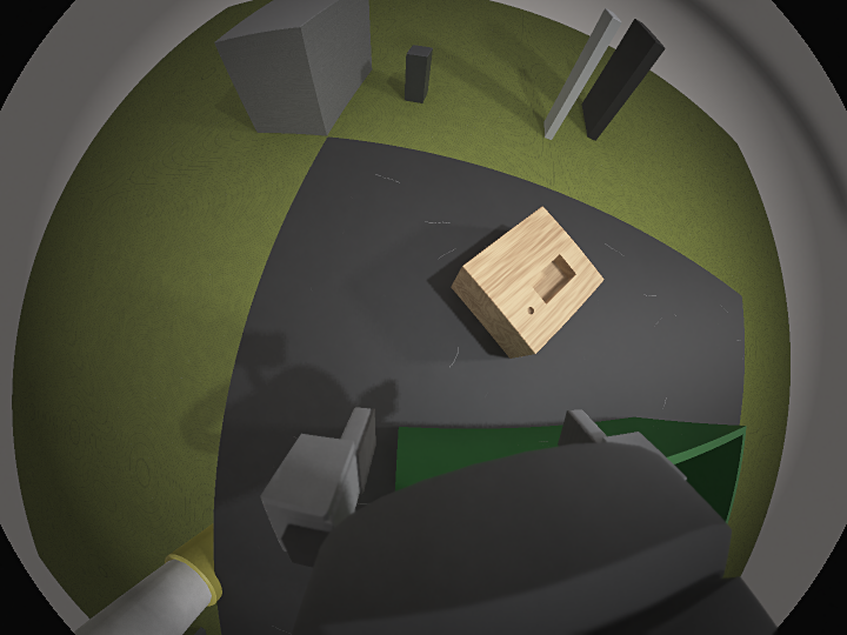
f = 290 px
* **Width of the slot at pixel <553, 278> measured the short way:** 0.025 metres
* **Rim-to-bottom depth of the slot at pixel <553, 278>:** 0.015 metres
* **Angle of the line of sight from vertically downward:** 12 degrees
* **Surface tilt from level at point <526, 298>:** 0 degrees
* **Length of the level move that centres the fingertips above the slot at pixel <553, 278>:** 0.150 metres
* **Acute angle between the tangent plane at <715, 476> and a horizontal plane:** 90 degrees
